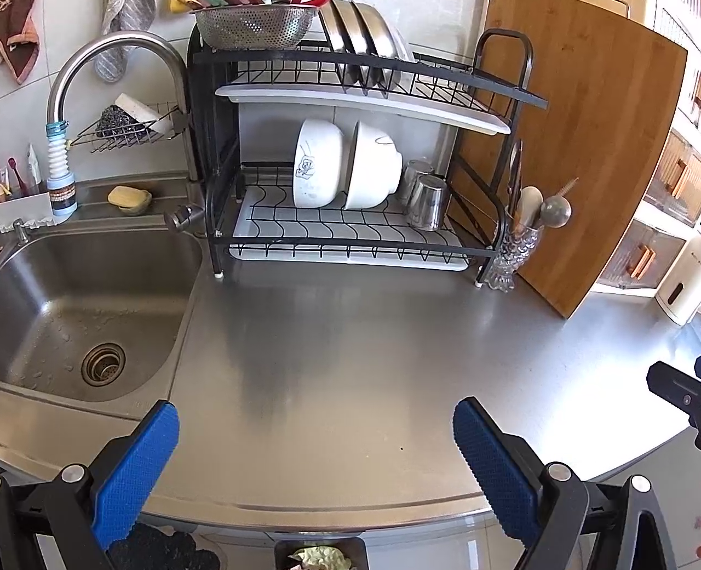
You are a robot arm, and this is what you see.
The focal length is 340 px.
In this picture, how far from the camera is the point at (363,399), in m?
Roughly 0.359 meters
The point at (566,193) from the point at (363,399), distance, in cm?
Roughly 43.5 centimeters
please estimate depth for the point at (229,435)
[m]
Roughly 0.304 meters
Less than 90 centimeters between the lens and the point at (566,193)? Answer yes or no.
Yes
